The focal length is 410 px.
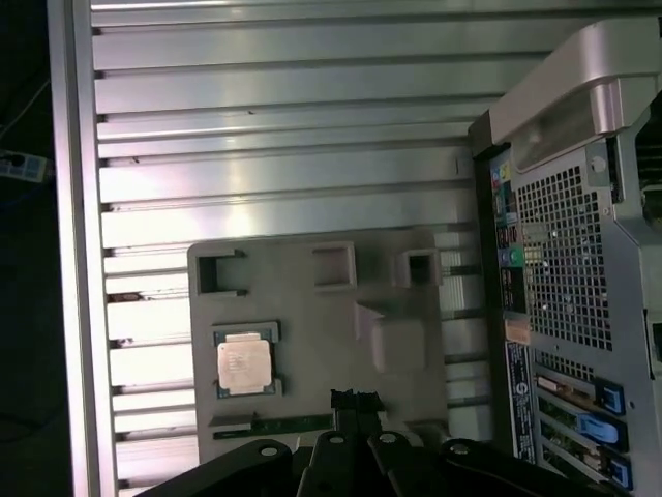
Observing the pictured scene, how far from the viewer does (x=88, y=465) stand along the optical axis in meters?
0.34

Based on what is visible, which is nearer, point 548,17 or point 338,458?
point 338,458

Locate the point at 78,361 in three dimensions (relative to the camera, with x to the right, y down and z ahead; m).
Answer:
(-0.217, 0.093, 0.347)

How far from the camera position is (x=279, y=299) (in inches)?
13.95

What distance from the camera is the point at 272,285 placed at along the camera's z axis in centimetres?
35.4

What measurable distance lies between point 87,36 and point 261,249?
245mm

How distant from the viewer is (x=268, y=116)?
36.7 cm

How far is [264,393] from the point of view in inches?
13.40

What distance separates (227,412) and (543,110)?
0.33 meters

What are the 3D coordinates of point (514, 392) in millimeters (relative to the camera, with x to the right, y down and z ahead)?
(159, 121, 352)

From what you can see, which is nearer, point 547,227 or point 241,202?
point 547,227

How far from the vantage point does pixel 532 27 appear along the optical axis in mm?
385

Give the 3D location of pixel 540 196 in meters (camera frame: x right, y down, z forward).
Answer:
(0.149, -0.041, 0.289)

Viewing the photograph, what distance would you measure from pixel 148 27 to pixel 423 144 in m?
0.27

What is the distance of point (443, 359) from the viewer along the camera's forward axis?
0.36 metres

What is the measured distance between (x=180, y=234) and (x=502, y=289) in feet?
0.93

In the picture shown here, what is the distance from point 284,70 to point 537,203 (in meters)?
0.24

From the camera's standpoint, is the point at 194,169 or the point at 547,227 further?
the point at 194,169

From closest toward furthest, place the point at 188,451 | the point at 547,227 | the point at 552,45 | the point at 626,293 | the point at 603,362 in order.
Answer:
the point at 626,293, the point at 603,362, the point at 547,227, the point at 188,451, the point at 552,45

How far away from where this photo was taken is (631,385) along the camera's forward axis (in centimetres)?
21.6

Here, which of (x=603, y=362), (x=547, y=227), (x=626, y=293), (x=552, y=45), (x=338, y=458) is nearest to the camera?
(x=338, y=458)

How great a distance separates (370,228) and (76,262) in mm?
259

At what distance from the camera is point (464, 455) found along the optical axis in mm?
109
